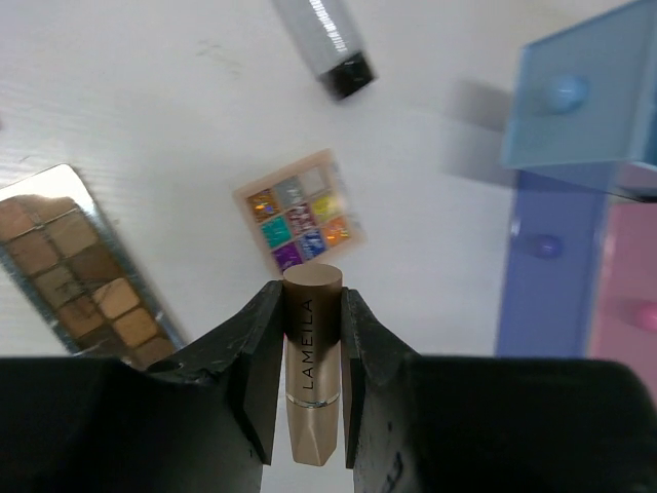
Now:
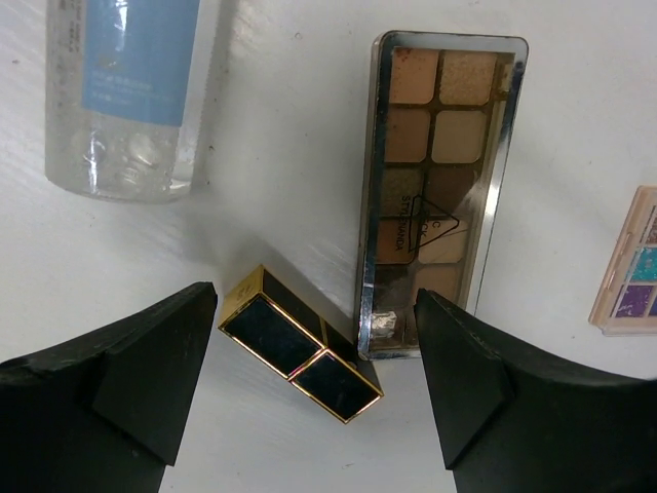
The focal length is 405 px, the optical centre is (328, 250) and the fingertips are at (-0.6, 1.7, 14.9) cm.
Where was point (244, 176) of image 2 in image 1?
out of view
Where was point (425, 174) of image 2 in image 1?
[67, 265]
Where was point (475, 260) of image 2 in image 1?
[153, 289]
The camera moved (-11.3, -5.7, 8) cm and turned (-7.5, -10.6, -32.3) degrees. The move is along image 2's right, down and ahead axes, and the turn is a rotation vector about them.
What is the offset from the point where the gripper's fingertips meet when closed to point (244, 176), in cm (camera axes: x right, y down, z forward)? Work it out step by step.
Same point in image 1: out of view, so can't triangulate
Depth by eye ≈ 14.9 cm
Right of the camera = (x - centre x) * depth / focal length = (244 - 328) * 14.9 / 405 = -3.1 cm
Down from the camera = (y - centre y) * depth / focal length = (176 - 250) * 14.9 / 405 = -2.7 cm
From the fingertips = (right, down, depth) - fingertips = (-3.1, -2.7, 14.9) - (-0.6, 1.7, 14.9) = (-2.5, -4.4, 0.0) cm
Between the fingers? no
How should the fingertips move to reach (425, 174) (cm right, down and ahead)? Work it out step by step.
Same point in image 1: (67, 265)
Lens distortion: small
Corrected for the turn = (67, 265) rotated by (7.5, 10.6, 32.3) degrees = (198, 102)
Parallax in x = 198 - 425 = -227 px
Pixels from centre = 198 - 328 = -130 px
Depth = (focal length * move right - pixels from centre * move ahead) / parallax = (405 * (-11.3) - (-130) * 8) / (-227) = (-4576.5 - (-1040)) / (-227) = -3536.5 / (-227) = 15.6 cm
Right of the camera = (x - centre x) * depth / focal length = (425 - 328) * 15.6 / 405 = 3.7 cm
Down from the camera = (y - centre y) * depth / focal length = (174 - 250) * 15.6 / 405 = -2.9 cm
From the fingertips = (right, down, depth) - fingertips = (3.7, -2.9, 15.6) - (-0.6, 1.7, 14.9) = (4.3, -4.6, 0.7) cm
Between the fingers? no
